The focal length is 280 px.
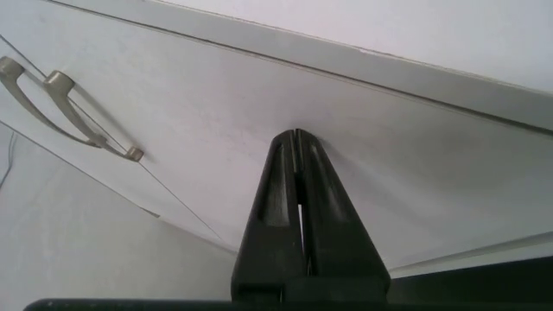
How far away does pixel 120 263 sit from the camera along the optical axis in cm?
93.4

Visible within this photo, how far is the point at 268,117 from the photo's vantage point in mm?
149

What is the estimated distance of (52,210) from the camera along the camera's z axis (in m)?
1.013

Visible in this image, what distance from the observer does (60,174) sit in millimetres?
1062

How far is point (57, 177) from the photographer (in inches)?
41.65

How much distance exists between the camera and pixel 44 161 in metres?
1.089

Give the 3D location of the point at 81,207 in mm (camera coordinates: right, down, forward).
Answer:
(-685, 191, 1007)

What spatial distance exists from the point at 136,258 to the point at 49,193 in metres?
0.428

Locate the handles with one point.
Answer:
(78, 112)

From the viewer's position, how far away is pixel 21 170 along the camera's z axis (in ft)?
3.552

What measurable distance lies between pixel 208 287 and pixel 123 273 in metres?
0.289

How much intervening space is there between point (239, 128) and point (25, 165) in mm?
1309

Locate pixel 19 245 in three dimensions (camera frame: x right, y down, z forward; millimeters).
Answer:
(-882, 318, 982)

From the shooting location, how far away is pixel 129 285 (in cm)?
90.9

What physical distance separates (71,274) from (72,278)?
15 mm
